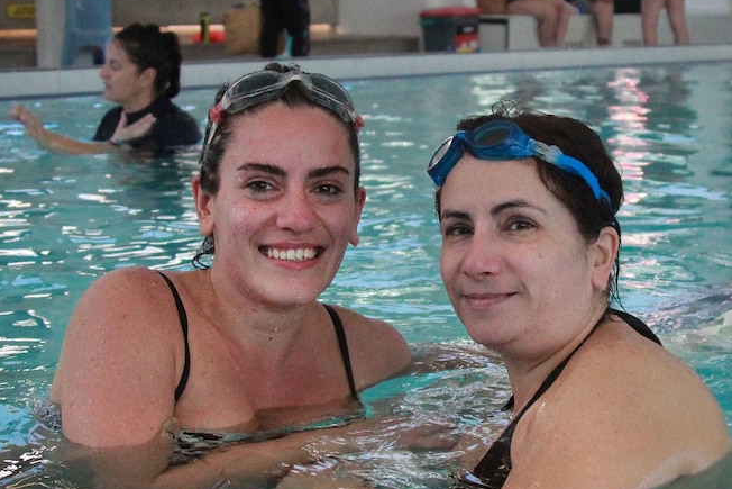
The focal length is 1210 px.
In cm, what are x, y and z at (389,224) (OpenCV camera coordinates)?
(13, -11, 680)

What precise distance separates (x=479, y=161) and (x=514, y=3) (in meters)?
16.9

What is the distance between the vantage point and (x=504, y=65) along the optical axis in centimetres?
1721

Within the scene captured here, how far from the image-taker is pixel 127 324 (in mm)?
2852

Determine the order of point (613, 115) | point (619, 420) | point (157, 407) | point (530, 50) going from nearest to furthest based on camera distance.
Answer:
point (619, 420), point (157, 407), point (613, 115), point (530, 50)

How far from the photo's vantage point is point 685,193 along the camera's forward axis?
25.1 ft

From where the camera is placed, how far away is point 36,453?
3160mm

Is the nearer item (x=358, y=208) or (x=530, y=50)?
(x=358, y=208)

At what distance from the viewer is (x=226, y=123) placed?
2.99 meters

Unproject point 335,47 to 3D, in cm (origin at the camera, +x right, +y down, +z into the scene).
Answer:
(-47, -300, 1857)

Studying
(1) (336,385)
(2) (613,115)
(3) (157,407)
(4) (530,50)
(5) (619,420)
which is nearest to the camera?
(5) (619,420)

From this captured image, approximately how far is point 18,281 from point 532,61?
42.3 feet

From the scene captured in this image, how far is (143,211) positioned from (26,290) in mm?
1844

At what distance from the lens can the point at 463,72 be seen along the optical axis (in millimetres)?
16695

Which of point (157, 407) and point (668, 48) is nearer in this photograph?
point (157, 407)

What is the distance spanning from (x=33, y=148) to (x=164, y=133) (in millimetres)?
1556

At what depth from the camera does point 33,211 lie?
23.2ft

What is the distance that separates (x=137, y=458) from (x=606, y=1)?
18285mm

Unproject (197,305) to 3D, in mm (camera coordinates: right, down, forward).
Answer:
(-432, 155, 3103)

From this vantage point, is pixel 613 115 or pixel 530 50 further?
pixel 530 50

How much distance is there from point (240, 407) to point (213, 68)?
470 inches

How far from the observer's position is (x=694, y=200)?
7.44m

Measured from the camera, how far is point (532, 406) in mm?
2420
